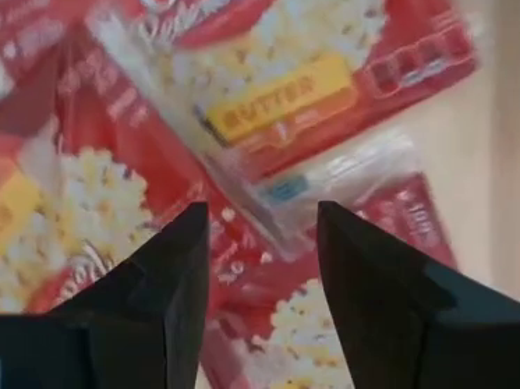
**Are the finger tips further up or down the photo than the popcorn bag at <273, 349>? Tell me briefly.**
The finger tips are further up in the photo.

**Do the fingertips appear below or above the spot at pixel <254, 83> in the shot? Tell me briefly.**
The fingertips appear below the spot at pixel <254, 83> in the shot.

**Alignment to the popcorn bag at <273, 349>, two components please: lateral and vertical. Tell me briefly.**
Move the gripper 0.7 cm right and 7.4 cm down.

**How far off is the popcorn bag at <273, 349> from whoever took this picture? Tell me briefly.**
Roughly 16.4 cm.

